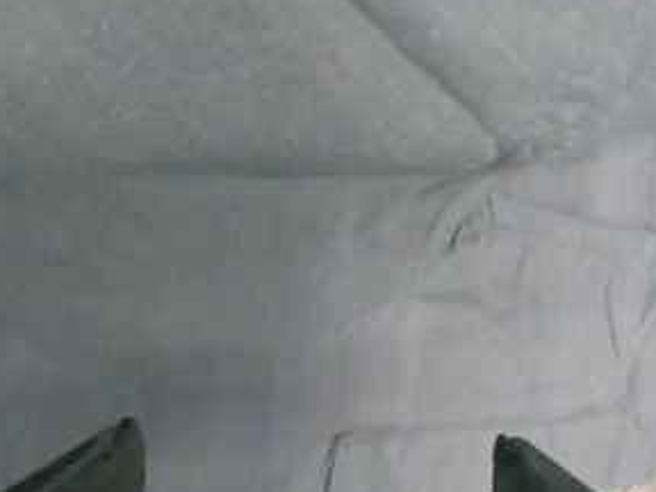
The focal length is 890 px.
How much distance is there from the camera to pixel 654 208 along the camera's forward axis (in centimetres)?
30.5

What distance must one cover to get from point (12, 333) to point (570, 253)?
0.174m

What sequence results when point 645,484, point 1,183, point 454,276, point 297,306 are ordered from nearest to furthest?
point 1,183
point 297,306
point 454,276
point 645,484

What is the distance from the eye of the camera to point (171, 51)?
19.7 centimetres

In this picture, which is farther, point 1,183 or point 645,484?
point 645,484

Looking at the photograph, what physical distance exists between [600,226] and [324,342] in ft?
0.363

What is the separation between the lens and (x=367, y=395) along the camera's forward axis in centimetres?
24.3

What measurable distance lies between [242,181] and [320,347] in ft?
0.160

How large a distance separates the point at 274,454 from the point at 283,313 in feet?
0.123

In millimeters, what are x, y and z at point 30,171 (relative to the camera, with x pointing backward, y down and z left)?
(-182, -14, 59)

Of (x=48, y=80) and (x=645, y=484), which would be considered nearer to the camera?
(x=48, y=80)

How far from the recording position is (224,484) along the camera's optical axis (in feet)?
0.725

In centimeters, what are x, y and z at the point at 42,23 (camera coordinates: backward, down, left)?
(-17.9, -4.2, 5.5)

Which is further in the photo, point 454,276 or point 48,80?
point 454,276

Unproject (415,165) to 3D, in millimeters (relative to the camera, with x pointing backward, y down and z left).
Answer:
(-244, -21, -24)

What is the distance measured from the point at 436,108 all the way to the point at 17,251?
0.114m

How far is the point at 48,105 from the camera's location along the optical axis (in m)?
0.182

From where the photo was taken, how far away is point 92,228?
19.2 cm

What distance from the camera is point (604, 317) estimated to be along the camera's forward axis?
295 mm

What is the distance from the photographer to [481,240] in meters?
0.262

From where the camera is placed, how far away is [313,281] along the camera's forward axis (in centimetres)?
22.9

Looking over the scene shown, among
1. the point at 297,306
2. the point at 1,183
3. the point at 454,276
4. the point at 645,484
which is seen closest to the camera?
the point at 1,183

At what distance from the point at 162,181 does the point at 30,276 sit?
3.5 centimetres
